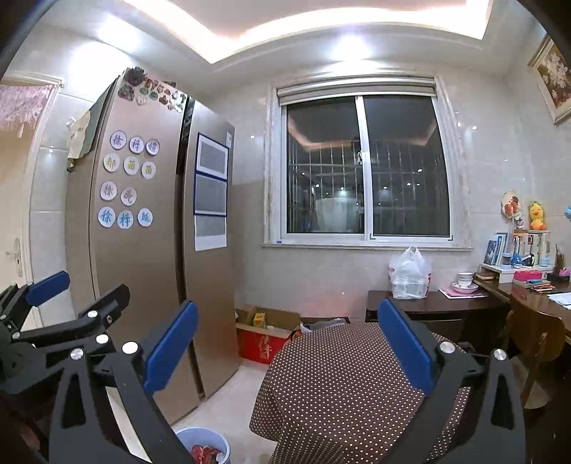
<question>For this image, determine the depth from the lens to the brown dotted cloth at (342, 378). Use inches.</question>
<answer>17.0 in</answer>
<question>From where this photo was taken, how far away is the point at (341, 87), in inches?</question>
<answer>58.7 in</answer>
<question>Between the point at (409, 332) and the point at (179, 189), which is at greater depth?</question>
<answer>the point at (179, 189)</answer>
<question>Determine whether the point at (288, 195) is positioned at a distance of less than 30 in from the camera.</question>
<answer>no</answer>
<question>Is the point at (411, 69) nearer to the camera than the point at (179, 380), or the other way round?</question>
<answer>the point at (179, 380)</answer>
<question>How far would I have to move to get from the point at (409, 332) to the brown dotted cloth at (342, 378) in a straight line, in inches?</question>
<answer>18.1 in</answer>
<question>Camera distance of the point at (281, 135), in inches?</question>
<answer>67.7 in</answer>
